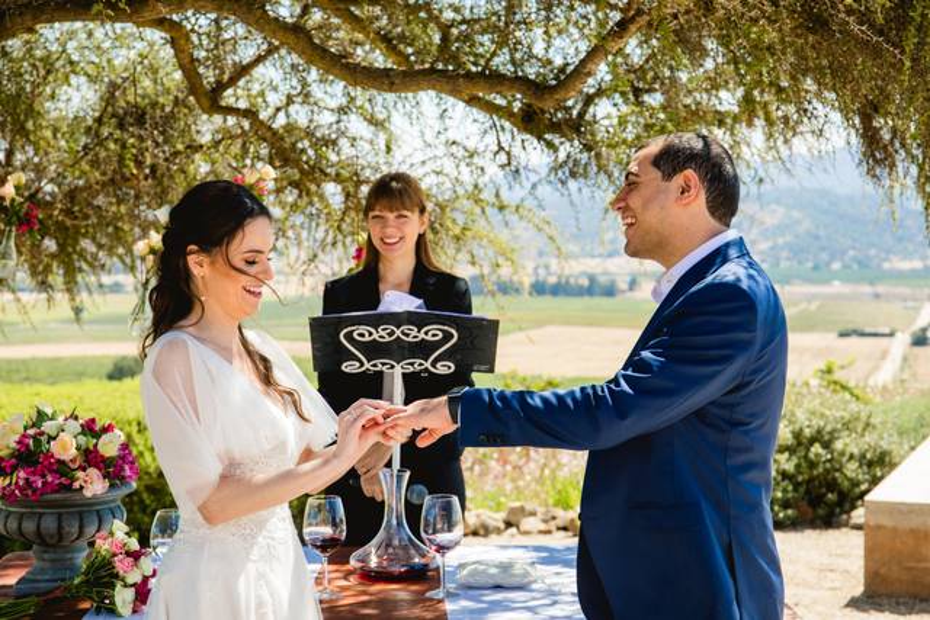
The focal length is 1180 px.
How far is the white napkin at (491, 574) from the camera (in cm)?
349.4
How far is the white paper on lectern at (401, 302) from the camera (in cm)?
417.2
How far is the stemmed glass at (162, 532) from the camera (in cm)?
323.2
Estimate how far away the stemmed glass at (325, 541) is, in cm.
312.9
